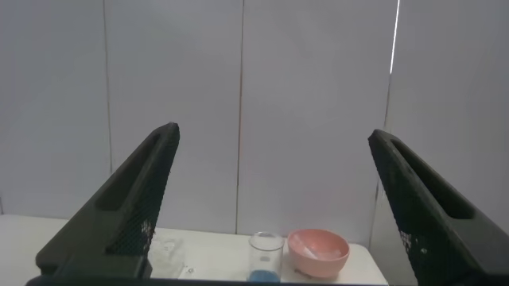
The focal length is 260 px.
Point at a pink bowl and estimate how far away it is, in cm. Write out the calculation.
Position in the image: (319, 249)
Opposite edges: (289, 253), (348, 253)
Size in pixels = 348 - 289 = 59 px
Real size ≈ 14.2 cm
Distance from the camera = focal length * real size / size in pixels = 260 * 14.2 / 59 = 62.6 cm
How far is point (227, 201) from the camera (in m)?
0.78
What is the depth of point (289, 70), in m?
0.70
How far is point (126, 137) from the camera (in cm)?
77.7
